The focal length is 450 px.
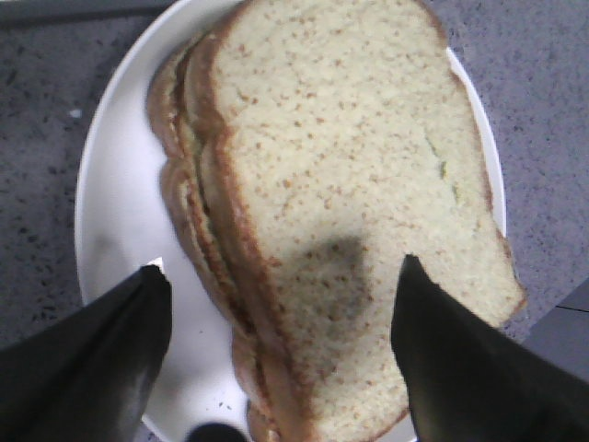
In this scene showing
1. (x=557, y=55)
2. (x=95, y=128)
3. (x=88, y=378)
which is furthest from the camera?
(x=557, y=55)

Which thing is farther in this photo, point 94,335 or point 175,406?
point 175,406

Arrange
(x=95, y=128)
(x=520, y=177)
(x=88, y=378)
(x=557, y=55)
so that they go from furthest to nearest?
(x=557, y=55), (x=520, y=177), (x=95, y=128), (x=88, y=378)

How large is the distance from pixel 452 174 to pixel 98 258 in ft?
0.407

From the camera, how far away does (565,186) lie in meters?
0.283

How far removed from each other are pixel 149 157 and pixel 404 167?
85 millimetres

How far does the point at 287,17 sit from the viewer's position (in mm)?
133

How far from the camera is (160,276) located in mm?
110

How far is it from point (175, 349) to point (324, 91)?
0.095 metres

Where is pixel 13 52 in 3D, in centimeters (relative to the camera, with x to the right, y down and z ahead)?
(-8.0, -4.2, 13.0)

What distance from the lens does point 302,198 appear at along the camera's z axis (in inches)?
5.24

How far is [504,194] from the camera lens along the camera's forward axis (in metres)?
0.250

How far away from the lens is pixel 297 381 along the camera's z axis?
0.131 metres

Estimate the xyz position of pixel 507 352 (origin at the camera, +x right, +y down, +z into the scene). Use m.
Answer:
(0.036, 0.026, 0.078)

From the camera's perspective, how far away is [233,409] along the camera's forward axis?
0.155 metres

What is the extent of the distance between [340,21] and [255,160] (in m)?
0.054

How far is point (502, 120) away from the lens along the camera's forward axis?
25.1 cm

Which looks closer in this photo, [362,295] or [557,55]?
[362,295]

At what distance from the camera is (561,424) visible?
6.0 centimetres

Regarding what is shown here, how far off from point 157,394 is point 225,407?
0.026 m

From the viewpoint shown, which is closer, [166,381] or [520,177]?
[166,381]

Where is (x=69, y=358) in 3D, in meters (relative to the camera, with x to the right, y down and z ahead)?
(-0.035, 0.025, 0.071)

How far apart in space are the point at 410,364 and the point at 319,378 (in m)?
0.036
